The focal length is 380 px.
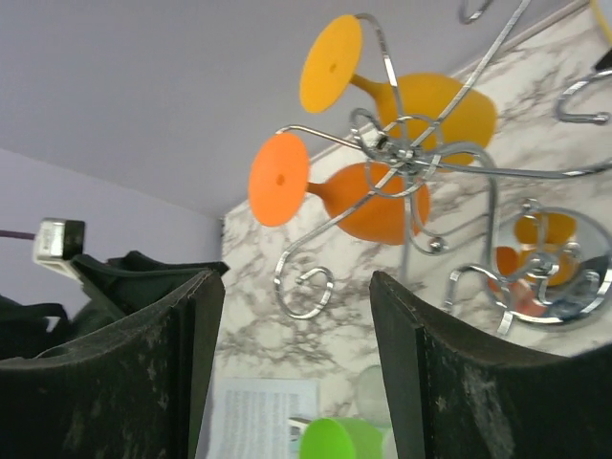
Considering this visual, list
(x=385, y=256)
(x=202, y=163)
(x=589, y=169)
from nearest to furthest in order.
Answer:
(x=589, y=169) < (x=385, y=256) < (x=202, y=163)

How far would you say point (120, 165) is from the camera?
824 mm

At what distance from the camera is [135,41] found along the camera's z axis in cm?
53.8

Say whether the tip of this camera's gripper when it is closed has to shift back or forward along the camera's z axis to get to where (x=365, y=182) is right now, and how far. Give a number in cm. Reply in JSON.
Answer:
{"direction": "forward", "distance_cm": 18.7}

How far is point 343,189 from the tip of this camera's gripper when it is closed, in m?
0.201

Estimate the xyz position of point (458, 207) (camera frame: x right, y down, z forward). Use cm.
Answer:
(22.0, -3.6, 55.0)

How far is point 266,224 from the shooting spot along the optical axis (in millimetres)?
298

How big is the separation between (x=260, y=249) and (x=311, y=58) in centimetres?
60.2

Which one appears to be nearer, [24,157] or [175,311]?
[175,311]

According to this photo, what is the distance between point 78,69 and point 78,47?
0.046 metres

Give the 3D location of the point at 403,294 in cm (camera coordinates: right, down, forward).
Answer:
(2.8, 1.9, 11.3)

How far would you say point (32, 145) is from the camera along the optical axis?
738 mm

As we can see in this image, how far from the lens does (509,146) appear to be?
20.59 inches

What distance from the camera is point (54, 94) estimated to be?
61.6cm

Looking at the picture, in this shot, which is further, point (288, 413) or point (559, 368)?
point (288, 413)

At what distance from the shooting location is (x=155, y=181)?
891 millimetres

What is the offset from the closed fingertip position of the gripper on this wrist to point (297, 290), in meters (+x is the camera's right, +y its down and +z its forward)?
(-0.016, 0.095, 0.594)

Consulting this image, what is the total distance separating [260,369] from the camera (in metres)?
0.753

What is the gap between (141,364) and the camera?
79 millimetres

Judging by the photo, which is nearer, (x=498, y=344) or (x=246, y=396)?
(x=498, y=344)

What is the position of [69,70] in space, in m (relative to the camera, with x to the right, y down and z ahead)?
(-0.372, -0.251, 0.575)

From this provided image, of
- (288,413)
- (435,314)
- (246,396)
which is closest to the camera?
(435,314)

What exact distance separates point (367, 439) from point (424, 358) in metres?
0.383

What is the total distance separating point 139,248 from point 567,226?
84.1cm

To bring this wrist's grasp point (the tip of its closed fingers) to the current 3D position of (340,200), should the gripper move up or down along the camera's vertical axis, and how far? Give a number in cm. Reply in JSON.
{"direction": "up", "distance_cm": 4.8}

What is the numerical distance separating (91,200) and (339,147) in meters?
0.571
